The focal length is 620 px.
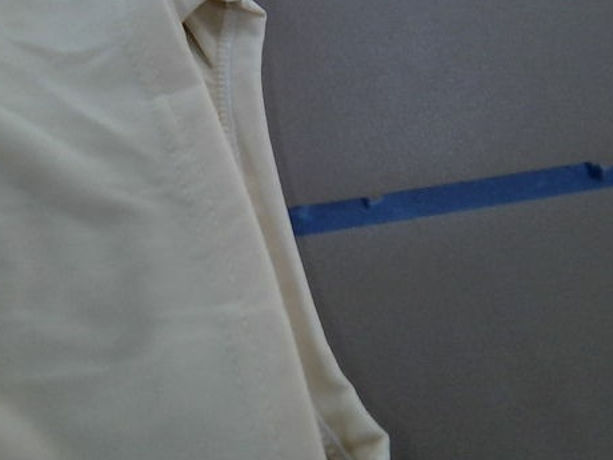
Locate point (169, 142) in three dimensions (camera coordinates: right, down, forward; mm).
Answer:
(-45, -29, 199)

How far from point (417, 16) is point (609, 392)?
0.141 meters

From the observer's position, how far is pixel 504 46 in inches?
8.78

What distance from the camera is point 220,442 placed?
0.541 feet

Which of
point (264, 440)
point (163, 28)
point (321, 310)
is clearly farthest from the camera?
point (163, 28)

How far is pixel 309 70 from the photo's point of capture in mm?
220

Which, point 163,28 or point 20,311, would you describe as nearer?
point 20,311

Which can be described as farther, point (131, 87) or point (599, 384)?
point (131, 87)

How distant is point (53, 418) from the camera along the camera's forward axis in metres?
0.164

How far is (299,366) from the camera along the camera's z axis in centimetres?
17.3

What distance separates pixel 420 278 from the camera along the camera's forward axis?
19.1 cm

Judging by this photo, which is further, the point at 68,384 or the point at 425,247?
the point at 425,247

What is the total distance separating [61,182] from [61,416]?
0.073 m

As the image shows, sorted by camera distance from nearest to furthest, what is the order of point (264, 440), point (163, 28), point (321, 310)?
point (264, 440)
point (321, 310)
point (163, 28)

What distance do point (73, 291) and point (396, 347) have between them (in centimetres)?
9.6

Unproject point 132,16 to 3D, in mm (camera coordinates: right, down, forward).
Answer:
(-63, -77, 217)

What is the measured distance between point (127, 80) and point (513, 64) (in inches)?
5.38

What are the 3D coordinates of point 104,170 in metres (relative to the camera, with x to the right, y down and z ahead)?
(-0.065, -0.019, 0.196)

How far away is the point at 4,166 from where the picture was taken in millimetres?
199

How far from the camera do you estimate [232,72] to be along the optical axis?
210mm

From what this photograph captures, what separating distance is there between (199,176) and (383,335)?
7.5 cm

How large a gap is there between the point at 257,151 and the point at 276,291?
0.048 m

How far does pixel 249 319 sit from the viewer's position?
0.585 feet
